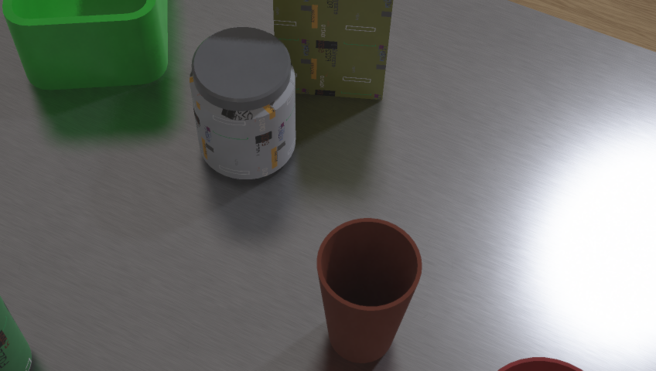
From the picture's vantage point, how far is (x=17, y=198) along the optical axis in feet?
2.640

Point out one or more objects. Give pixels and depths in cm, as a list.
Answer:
- cup (368, 279): 72.3 cm

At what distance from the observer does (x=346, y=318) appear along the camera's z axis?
2.146 ft

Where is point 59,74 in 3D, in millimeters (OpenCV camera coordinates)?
(-239, -99, 853)

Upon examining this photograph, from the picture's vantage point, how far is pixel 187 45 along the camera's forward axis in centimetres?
90.3

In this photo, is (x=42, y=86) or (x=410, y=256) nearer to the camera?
(x=410, y=256)

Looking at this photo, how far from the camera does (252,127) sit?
754 millimetres

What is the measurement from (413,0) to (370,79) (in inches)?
5.38

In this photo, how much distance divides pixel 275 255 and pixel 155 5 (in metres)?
0.238

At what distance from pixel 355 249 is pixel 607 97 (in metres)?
0.327

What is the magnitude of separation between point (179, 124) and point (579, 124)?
1.175 ft

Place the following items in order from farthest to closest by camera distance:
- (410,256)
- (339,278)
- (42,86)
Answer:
(42,86)
(339,278)
(410,256)

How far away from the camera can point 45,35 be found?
2.660 feet

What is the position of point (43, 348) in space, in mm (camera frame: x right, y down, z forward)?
(-217, 124, 731)

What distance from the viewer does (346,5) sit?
2.538 feet

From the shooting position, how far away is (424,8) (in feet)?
3.070

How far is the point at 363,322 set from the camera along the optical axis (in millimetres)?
651
